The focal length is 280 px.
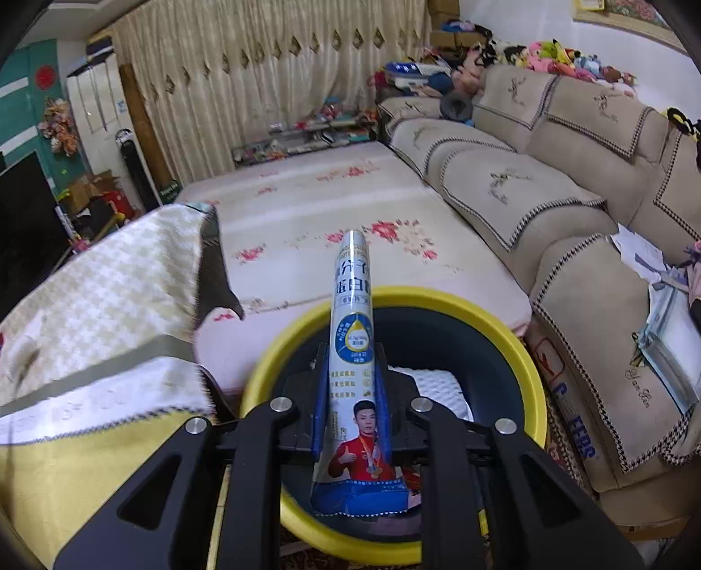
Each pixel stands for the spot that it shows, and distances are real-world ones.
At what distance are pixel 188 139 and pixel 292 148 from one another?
43.84 inches

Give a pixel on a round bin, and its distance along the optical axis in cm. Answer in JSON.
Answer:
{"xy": [499, 323], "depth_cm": 21.6}

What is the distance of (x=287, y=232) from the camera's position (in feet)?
4.032

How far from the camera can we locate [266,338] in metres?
0.800

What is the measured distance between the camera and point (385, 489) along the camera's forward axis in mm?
68

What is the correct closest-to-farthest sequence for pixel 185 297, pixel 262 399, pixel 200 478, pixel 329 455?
1. pixel 200 478
2. pixel 329 455
3. pixel 262 399
4. pixel 185 297

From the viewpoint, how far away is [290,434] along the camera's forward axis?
6.9 cm

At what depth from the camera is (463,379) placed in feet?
0.844

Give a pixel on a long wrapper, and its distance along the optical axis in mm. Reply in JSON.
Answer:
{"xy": [352, 350], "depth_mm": 107}

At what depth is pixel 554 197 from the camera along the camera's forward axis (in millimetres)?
712

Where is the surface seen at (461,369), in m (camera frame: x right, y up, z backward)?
(0.113, -0.086, -0.256)

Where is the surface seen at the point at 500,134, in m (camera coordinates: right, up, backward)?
(0.938, 0.937, -1.346)

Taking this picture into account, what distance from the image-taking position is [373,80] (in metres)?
2.063

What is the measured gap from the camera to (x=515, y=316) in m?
0.750

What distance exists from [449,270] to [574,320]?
0.482 meters

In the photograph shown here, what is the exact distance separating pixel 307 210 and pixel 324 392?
4.454 feet

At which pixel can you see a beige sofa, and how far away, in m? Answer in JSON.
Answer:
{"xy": [552, 180], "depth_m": 0.811}

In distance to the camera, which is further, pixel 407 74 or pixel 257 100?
pixel 257 100

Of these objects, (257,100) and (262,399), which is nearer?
(262,399)

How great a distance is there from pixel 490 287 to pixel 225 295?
31.48 inches
